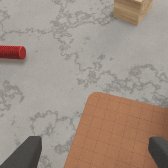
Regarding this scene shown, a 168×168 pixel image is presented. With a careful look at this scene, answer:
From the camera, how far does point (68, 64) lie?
207mm

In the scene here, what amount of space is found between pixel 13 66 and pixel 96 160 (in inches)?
5.76

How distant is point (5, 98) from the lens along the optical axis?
0.638ft

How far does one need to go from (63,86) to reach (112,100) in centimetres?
5.5

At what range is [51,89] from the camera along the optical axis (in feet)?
0.634

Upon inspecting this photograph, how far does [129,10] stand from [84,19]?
0.059 meters

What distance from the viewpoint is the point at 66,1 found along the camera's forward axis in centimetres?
26.3

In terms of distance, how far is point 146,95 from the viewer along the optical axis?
0.580 feet

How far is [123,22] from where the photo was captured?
228 mm

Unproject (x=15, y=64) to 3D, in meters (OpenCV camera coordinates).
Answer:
(-0.086, -0.024, 0.217)

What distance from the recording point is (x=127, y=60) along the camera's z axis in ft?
0.653

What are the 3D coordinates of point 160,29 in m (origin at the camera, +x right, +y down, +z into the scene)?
(0.090, -0.065, 0.215)

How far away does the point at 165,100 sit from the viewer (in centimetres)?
17.2
